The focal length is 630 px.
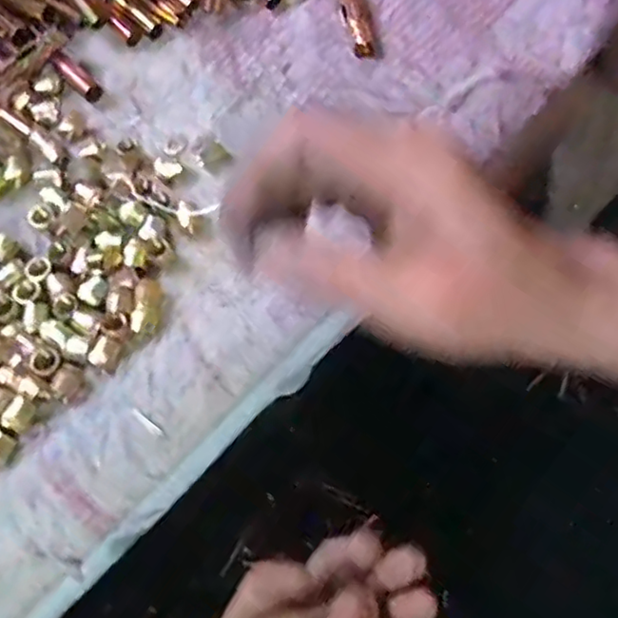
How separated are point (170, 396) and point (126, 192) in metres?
0.11

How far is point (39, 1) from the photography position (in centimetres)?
34.6

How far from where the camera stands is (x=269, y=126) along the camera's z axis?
12.97 inches

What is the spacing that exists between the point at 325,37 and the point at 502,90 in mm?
98

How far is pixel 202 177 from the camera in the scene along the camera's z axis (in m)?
0.32

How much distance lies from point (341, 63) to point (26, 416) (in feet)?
0.76

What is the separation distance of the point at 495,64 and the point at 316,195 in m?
0.20

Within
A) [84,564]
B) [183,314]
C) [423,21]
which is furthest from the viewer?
[423,21]

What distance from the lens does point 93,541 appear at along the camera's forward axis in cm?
25.2

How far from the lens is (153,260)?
0.956ft

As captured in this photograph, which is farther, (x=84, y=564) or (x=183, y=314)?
(x=183, y=314)

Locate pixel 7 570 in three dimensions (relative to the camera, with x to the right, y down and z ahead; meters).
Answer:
(-0.115, 0.099, 0.242)

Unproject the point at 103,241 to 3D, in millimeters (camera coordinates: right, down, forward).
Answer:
(-98, -32, 295)

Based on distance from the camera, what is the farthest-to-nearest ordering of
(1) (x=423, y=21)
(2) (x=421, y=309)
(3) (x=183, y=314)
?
(1) (x=423, y=21), (3) (x=183, y=314), (2) (x=421, y=309)

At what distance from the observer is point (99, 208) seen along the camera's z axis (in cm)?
30.3

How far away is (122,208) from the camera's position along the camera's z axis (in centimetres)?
30.2

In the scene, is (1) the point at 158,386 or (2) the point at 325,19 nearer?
(1) the point at 158,386

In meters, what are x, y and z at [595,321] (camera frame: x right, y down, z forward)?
(0.094, 0.004, 0.214)

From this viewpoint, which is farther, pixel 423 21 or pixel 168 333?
pixel 423 21

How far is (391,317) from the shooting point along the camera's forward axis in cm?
18.7

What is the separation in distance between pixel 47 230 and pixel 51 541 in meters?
0.14

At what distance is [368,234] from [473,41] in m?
0.20

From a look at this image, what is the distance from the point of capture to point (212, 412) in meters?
0.26
